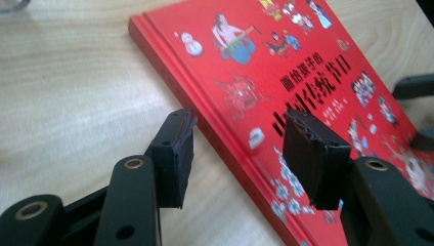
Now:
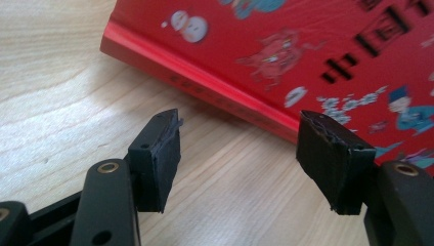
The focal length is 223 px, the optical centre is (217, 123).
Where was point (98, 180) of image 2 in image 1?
on the gripper
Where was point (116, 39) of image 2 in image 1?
moved
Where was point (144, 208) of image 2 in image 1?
on the gripper
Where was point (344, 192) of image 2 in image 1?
on the gripper
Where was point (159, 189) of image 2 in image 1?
on the gripper
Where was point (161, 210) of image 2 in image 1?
on the gripper
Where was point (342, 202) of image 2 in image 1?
on the gripper
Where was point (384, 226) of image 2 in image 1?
on the gripper
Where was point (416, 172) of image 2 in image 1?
on the gripper
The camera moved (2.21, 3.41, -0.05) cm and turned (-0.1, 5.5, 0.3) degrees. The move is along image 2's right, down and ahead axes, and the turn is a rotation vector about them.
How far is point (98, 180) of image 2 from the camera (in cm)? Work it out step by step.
Match in image 1: it moves with the camera, so can't triangulate
Estimated depth: about 5.8 cm
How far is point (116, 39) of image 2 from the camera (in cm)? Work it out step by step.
Match in image 1: it moved, so can't triangulate
Estimated depth: about 8.1 cm
